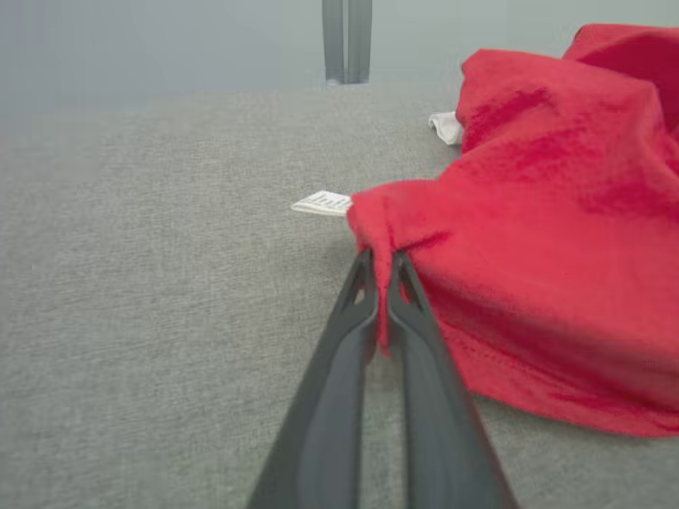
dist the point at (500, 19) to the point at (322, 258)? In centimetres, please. The distance is about 62.9 centimetres.
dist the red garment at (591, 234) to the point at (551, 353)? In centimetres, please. The distance is about 5.9 centimetres.
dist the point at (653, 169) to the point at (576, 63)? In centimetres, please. The distance is about 8.0 centimetres.
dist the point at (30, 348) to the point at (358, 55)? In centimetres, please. The distance is about 58.1 centimetres.
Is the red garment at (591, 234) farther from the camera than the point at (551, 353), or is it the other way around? Farther: the red garment at (591, 234)
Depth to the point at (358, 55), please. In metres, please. That's 0.565 metres.
